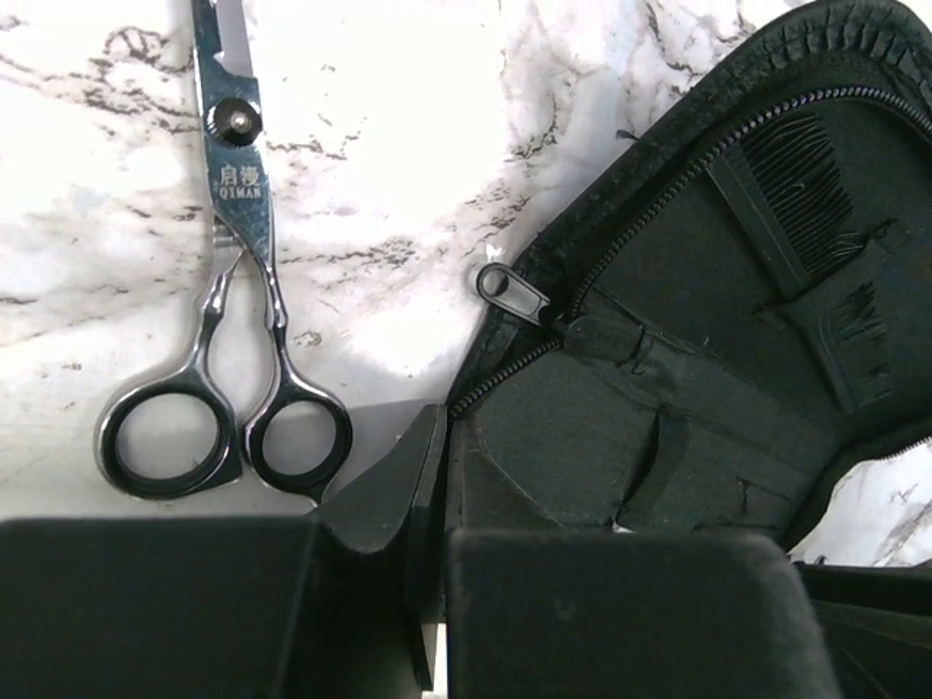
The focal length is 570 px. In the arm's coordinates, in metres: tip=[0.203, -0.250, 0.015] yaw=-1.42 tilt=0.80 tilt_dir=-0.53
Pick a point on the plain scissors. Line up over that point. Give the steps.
Plain scissors: pixel (227, 88)
Going straight down, the gripper lands at: (436, 422)
Offset right in the image ≈ -0.045 m
Offset up in the image ≈ 0.079 m
Image right, in the arm's axes = (cos(yaw), sin(yaw)) = (cos(-1.42), sin(-1.42)) = (0.150, -0.989)
Image up, in the arm's axes = (-sin(yaw), cos(yaw)) = (0.989, 0.150)
Move = offset right × image right + offset up × image up = -0.045 × (0.150, -0.989) + 0.079 × (0.989, 0.150) = (0.071, 0.056) m
New position = tip + move = (0.203, -0.250) + (0.071, 0.056) = (0.274, -0.194) m
Distance to move = √(0.071² + 0.056²) = 0.090 m
Lined up to begin with (within 0.02 m)? 0.090 ≥ 0.02, so no
